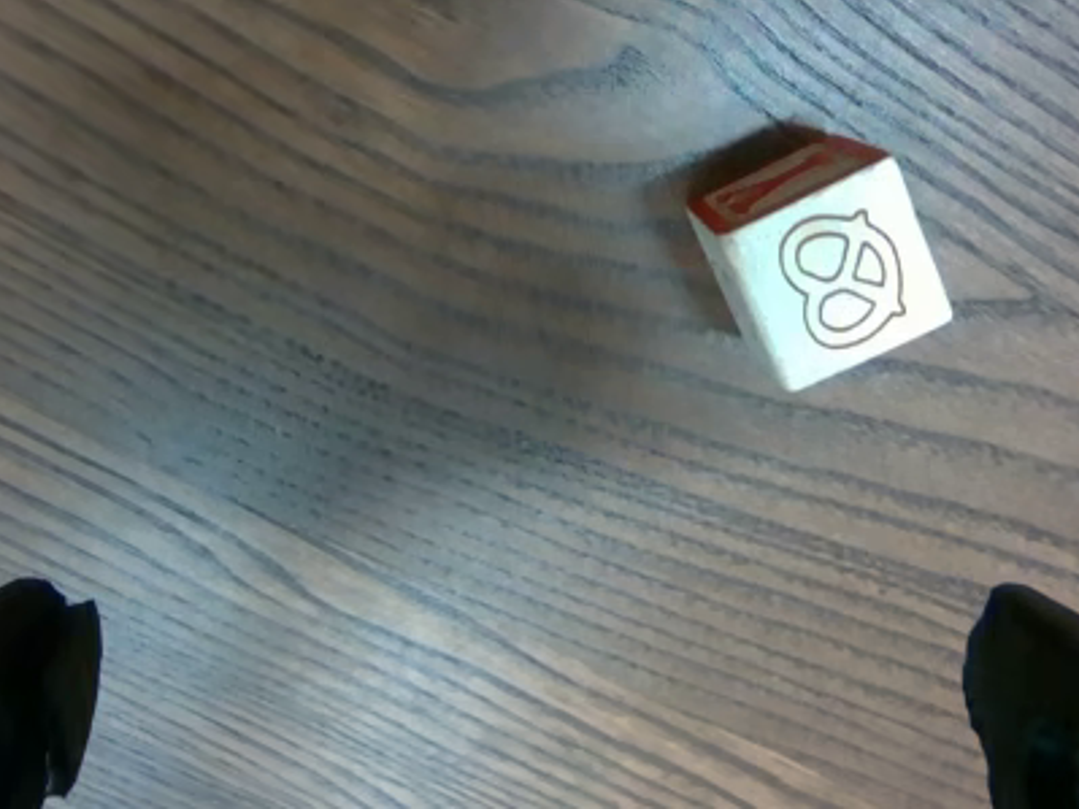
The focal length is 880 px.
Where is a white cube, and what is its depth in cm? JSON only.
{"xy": [812, 236], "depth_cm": 13.8}
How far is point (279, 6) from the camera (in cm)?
15.7
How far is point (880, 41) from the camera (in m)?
0.158
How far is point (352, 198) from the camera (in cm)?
16.7
